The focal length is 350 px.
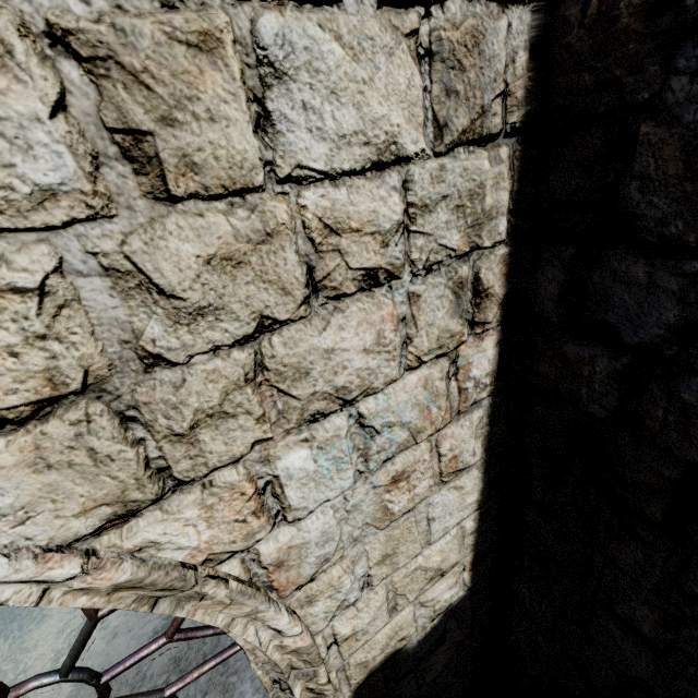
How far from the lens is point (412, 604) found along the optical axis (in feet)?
7.38

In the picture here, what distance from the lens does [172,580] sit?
117 cm

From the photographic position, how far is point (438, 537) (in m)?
2.14

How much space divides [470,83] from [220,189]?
3.19ft

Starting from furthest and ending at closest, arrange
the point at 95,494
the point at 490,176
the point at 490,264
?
the point at 490,264 → the point at 490,176 → the point at 95,494

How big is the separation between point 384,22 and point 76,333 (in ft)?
4.00

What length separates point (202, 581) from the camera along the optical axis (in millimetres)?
1252

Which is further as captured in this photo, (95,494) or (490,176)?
(490,176)

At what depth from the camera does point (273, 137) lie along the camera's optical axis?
969 mm

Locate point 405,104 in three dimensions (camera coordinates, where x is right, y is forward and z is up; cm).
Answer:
(18, 113, 80)

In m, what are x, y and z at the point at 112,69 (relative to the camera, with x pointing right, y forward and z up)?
(-0.52, 0.76, 0.61)

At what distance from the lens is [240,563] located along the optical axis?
1400mm

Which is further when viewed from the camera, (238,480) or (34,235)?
(238,480)

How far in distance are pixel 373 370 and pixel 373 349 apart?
9cm

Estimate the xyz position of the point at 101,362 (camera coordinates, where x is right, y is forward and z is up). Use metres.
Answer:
(-0.66, 0.93, -0.04)

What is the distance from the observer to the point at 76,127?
765 millimetres

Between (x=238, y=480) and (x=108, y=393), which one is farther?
(x=238, y=480)

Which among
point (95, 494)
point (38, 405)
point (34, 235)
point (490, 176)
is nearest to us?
point (34, 235)

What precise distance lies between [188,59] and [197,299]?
22.5 inches

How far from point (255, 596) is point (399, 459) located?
833 mm

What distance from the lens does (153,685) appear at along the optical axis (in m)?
10.4

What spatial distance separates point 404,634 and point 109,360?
2.53m

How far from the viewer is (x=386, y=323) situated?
54.7 inches
